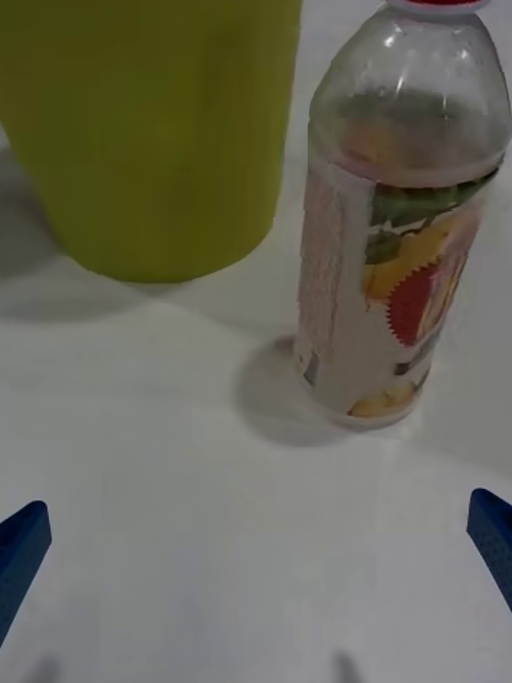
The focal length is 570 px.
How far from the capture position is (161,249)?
13.01 inches

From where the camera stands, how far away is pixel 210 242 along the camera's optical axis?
339 millimetres

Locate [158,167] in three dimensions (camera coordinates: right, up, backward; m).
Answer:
(-0.049, 0.088, -0.286)

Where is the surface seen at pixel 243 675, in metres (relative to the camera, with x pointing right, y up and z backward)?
(-0.005, -0.124, -0.206)

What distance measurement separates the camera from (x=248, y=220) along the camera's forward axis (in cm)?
34.9

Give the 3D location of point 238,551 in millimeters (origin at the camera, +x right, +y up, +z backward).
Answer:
(-8, -90, -239)

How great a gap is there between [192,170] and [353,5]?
476 mm

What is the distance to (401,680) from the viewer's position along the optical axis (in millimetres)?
204

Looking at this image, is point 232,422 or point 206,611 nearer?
point 206,611

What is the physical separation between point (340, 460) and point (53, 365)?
6.40 inches

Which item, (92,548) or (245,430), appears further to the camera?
(245,430)

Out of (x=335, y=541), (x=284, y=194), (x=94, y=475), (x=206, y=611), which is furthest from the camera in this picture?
(x=284, y=194)

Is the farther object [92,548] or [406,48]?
[92,548]

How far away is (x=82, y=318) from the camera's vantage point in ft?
1.10

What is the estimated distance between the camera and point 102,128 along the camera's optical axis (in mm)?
266

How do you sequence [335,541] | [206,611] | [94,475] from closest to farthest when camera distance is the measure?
1. [206,611]
2. [335,541]
3. [94,475]

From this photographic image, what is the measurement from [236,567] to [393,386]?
105 mm

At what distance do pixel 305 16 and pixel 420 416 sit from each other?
0.52 metres

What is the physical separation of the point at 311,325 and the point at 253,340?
0.07 metres

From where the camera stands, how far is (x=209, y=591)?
22.7cm

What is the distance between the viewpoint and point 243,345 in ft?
1.04

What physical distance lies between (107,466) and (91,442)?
1.7 cm

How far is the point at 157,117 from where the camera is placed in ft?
0.87
